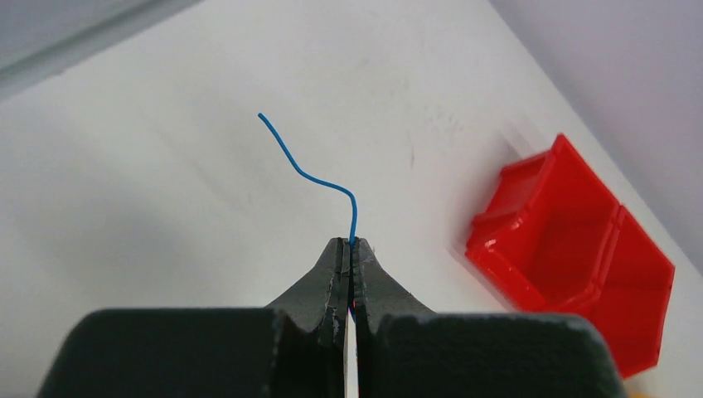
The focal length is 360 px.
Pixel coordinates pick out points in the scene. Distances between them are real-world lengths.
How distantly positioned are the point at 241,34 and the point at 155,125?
0.133m

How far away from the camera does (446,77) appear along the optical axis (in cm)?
47.7

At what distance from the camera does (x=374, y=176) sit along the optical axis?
38.7cm

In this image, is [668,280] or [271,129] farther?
[668,280]

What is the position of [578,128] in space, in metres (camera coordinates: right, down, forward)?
(0.359, -0.120, 0.578)

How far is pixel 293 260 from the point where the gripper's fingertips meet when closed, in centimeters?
18.8

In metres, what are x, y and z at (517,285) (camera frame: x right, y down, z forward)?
(0.172, 0.089, 0.384)

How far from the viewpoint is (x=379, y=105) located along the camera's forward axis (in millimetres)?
416

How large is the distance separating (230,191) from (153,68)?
130 millimetres

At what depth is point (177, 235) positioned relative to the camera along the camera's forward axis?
29.1 centimetres

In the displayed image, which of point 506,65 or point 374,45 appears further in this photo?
point 506,65

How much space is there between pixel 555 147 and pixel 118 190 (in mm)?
435

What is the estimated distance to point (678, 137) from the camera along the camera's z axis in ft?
1.762

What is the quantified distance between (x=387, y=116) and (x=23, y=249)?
0.343 metres

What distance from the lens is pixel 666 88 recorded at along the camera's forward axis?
506mm

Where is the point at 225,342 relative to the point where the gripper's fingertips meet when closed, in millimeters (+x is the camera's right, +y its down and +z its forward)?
(-10, -6, -117)

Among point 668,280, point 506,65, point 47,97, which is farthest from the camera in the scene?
point 506,65

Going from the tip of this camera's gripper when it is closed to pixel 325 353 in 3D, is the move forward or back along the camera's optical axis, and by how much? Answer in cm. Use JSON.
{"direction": "back", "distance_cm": 9.9}

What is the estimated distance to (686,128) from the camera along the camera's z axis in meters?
0.524

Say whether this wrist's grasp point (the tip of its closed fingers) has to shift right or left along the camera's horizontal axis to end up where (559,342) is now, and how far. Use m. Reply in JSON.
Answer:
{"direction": "right", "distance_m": 0.020}

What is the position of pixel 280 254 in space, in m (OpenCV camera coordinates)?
(-0.068, 0.047, 0.322)

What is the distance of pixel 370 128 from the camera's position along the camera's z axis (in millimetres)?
401

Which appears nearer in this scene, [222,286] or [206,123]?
[222,286]

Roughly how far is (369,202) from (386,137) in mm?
84

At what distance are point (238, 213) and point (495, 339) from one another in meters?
0.307

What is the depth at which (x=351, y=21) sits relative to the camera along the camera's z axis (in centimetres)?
43.3

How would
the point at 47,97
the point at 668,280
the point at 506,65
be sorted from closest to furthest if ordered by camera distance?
the point at 47,97
the point at 668,280
the point at 506,65
